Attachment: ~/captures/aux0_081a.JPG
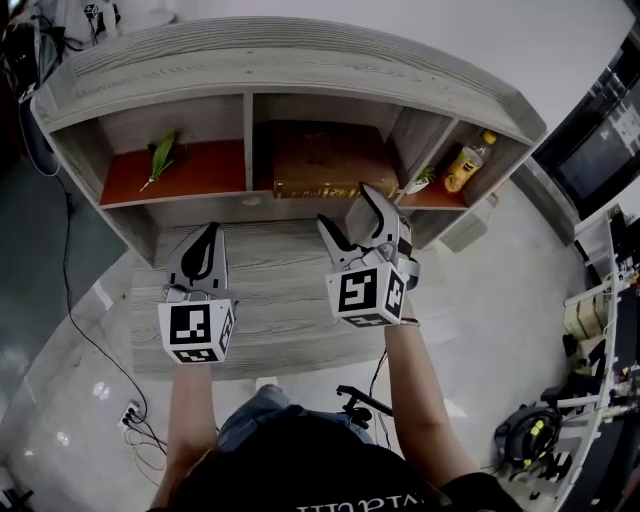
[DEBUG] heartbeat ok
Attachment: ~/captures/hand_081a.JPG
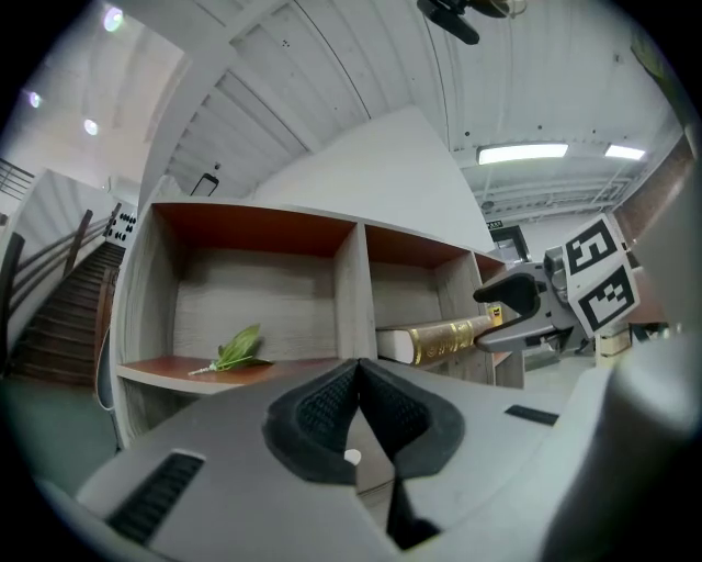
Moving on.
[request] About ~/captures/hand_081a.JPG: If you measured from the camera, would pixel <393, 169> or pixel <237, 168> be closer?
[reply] pixel <393, 169>
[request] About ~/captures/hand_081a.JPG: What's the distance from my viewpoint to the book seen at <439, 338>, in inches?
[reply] approx. 7.8 inches
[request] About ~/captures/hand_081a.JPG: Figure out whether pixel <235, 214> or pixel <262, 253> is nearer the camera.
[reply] pixel <235, 214>
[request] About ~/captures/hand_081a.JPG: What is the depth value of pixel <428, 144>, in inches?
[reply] approx. 32.8 inches
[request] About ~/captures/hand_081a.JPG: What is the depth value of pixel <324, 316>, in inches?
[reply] approx. 12.1 inches
